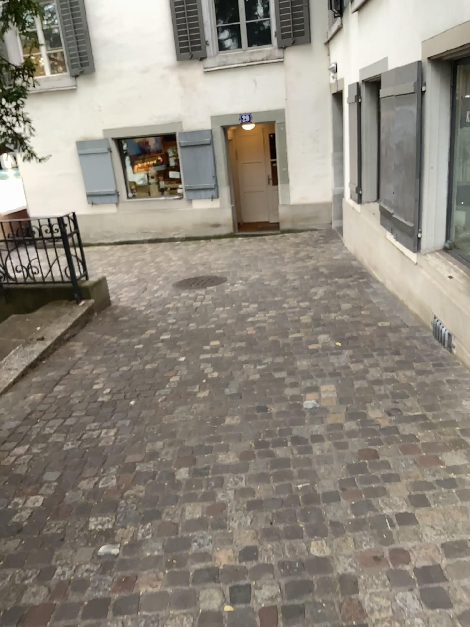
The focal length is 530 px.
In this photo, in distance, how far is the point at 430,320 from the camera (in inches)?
159

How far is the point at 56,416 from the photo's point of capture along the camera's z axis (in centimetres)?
345

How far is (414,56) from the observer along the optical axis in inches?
151

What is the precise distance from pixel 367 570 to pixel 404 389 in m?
1.47

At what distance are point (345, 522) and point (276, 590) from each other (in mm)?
442

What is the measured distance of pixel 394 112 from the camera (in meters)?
4.50

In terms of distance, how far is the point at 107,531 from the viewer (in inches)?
89.4

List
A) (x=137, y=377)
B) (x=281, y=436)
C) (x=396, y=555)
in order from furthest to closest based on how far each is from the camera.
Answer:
(x=137, y=377), (x=281, y=436), (x=396, y=555)

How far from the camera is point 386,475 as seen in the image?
2.38m

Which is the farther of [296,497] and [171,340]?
[171,340]

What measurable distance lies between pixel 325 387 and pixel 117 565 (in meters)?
1.74

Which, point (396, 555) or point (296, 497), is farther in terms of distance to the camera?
point (296, 497)

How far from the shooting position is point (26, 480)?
9.02ft

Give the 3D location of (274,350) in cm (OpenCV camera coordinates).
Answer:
(31, 34, 410)

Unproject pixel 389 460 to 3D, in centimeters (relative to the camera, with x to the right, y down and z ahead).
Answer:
(73, 73, 248)

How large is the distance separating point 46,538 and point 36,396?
1679 millimetres

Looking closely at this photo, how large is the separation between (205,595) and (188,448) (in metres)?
1.06

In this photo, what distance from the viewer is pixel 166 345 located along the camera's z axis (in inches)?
178

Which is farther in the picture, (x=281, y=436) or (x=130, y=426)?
(x=130, y=426)

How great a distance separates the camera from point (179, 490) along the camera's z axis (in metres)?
2.50

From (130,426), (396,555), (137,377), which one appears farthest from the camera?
(137,377)

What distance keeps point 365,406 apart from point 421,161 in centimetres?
203

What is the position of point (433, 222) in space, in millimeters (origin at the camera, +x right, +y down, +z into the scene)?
(1554, -653, 4094)
